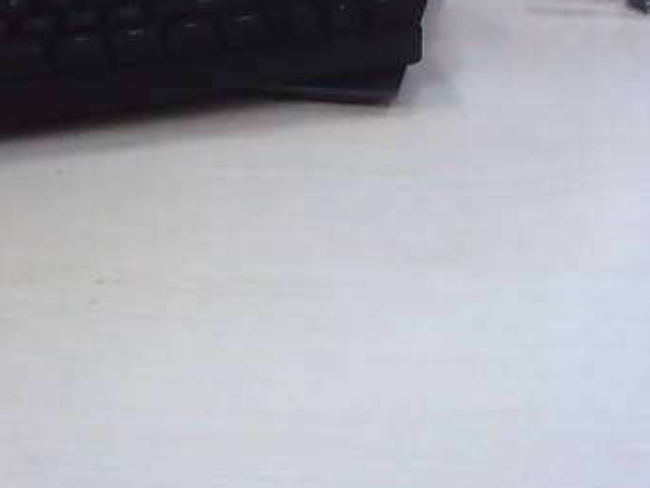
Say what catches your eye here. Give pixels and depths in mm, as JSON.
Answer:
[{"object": "black keyboard", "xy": [50, 16], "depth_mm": 390}]

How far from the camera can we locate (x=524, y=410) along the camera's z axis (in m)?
0.271

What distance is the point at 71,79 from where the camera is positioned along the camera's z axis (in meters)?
0.374

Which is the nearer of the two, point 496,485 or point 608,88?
point 496,485

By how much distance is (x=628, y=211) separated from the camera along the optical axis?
1.151 ft

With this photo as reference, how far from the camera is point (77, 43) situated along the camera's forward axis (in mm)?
372

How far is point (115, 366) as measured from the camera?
0.287m

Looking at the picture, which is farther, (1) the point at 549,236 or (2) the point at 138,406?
(1) the point at 549,236

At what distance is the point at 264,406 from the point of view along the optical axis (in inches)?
10.74

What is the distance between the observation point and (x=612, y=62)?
1.488 ft

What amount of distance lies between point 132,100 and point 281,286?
12.6cm

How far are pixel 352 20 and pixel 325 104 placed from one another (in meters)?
0.043

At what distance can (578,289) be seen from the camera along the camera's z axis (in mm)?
314

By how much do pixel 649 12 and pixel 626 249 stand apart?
0.231m

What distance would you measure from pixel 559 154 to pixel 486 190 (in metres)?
0.047

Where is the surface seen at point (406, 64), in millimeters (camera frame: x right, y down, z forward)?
(39, -85, 409)

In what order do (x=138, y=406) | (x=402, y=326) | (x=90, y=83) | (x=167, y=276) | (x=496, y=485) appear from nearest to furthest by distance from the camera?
(x=496, y=485), (x=138, y=406), (x=402, y=326), (x=167, y=276), (x=90, y=83)

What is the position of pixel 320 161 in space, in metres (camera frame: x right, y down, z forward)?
(-0.002, -0.036, 0.380)
